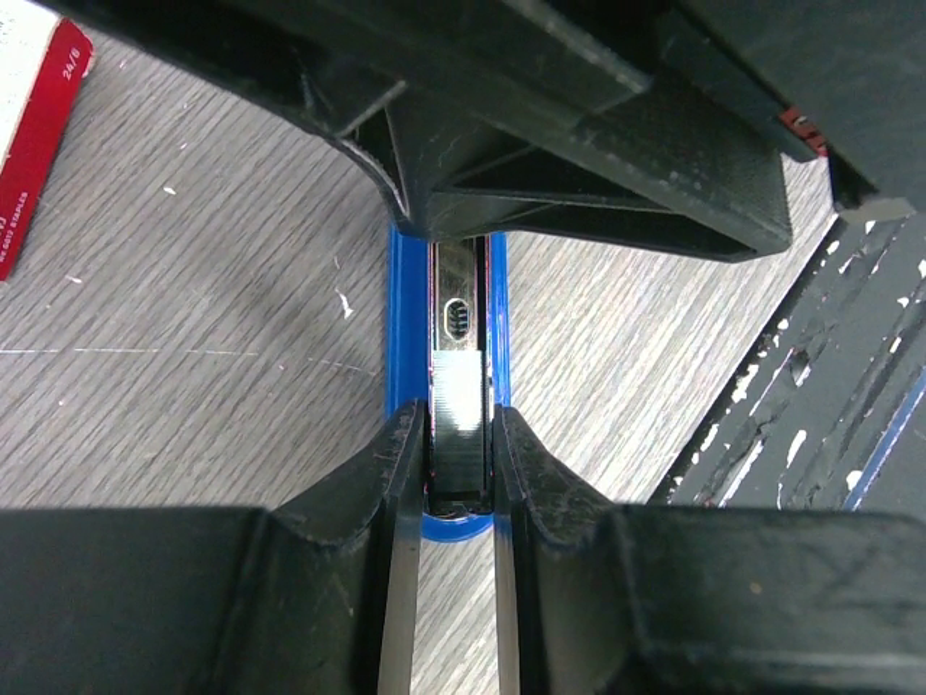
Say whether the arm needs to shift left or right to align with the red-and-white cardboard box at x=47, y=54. left
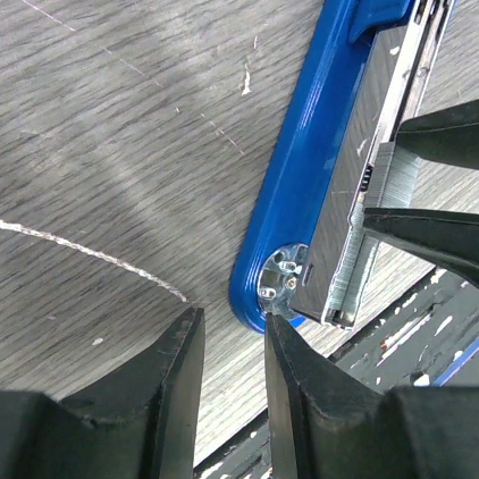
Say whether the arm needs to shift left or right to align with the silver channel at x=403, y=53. right
